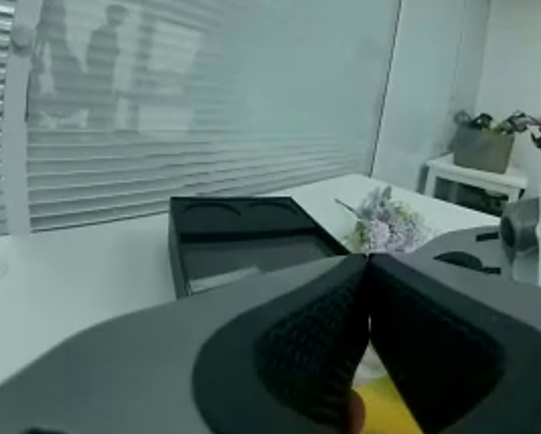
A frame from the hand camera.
How much distance separates the camera from pixel <535, 53>, in centimeters? Answer: 189.8 centimeters.
So how far away from us is pixel <167, 295> in this picture, in centimeters? Answer: 40.5 centimeters.
ok so pixel <203, 282> and pixel <325, 256>, which one is further away from the camera in this shot Answer: Pixel <325, 256>.
Which has the lower depth value, pixel <80, 11> or pixel <120, 149>? Answer: Pixel <80, 11>.
Please report the distance between the lens and pixel <501, 3>. Answer in centimeters. Answer: 193.4 centimeters.
Using depth, how far is pixel <80, 11> from pixel <167, 295>, in centimeters? Answer: 39.9 centimeters.
Checking: how far is pixel <325, 256> from pixel <120, 149>, in centimeters? Answer: 36.5 centimeters.
If you measured straight from pixel <535, 53> to pixel <203, 282> with a ruler, what would you get, in centimeters? Answer: 335.9 centimeters.
